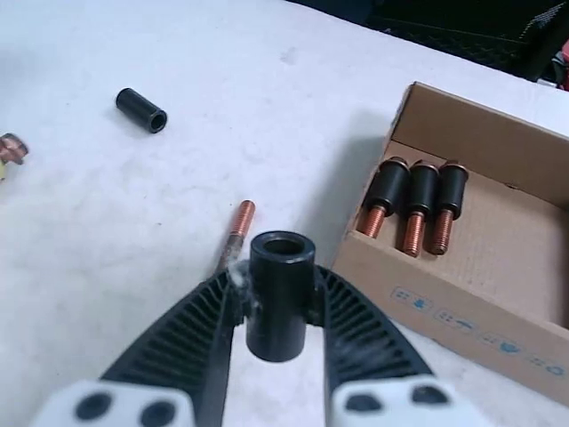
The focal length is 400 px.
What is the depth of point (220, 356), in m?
0.097
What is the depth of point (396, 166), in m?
0.248
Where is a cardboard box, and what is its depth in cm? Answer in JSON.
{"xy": [491, 300], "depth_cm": 16.8}
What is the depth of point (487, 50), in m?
0.541
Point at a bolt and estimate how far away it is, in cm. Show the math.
Position in the image: (453, 173)
Opposite edges: (437, 206), (461, 209)
Apparent span = √((461 − 437)² + (209 − 206)²) = 24 px
Physical span ≈ 1.4 cm
Depth = focal length × physical span / apparent span = 400 × 1.4 / 24 = 23.3 cm
